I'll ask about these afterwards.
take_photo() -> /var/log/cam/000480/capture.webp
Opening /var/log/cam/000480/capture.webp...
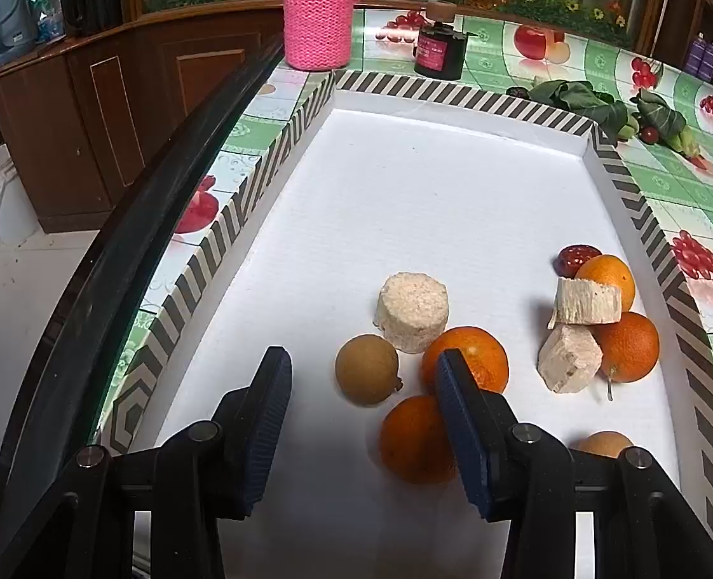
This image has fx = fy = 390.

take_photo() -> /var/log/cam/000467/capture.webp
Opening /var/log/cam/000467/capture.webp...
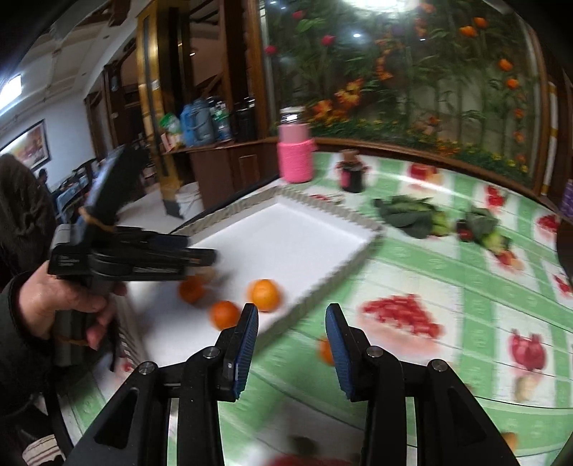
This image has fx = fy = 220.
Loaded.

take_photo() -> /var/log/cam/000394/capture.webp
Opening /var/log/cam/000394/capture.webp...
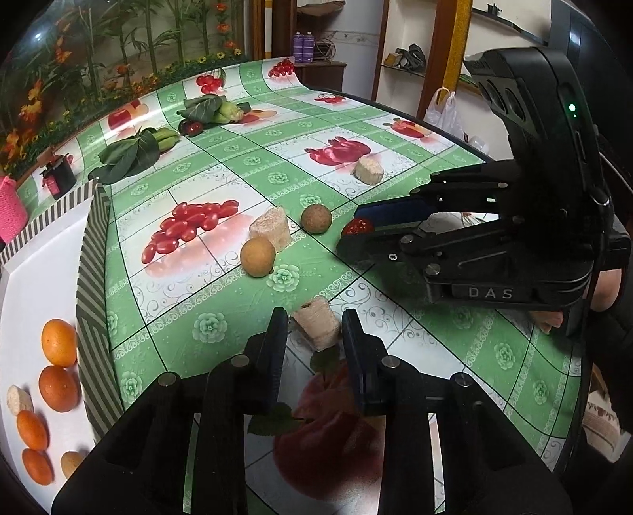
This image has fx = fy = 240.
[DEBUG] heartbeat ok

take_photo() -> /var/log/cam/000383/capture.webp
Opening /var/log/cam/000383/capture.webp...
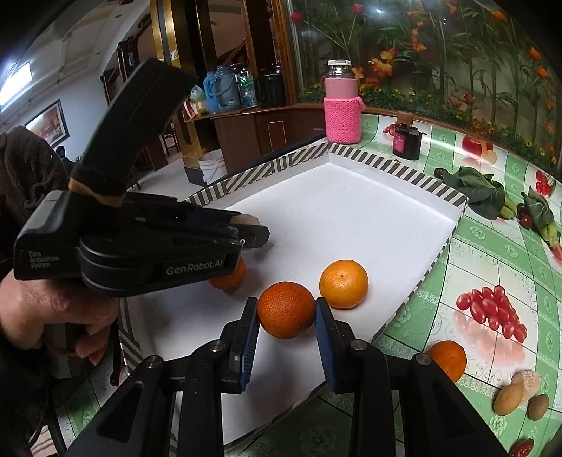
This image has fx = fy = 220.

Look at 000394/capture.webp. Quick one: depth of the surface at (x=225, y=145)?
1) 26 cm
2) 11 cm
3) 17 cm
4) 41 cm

1)

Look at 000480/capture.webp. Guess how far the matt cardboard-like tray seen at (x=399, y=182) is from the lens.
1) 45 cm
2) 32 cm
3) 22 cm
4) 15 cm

3)

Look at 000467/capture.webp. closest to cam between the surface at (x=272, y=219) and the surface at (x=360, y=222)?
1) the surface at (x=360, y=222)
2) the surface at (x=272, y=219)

1)

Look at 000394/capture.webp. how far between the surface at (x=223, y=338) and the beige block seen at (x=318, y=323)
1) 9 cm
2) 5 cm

2)

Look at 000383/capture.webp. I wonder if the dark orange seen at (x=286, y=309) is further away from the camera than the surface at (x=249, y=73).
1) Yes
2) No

2)

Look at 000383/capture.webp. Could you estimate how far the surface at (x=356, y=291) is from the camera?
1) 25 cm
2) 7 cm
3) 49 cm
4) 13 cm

4)

